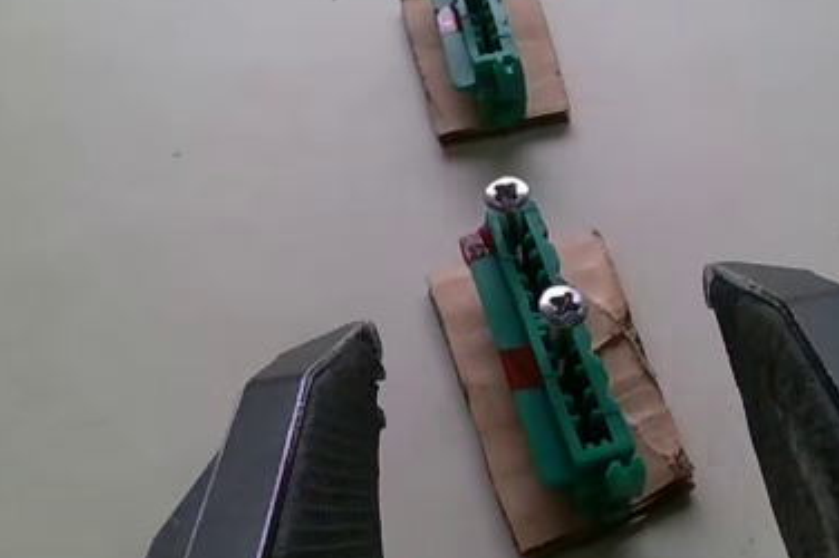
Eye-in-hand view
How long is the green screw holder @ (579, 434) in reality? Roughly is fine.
Estimated 0.05 m.
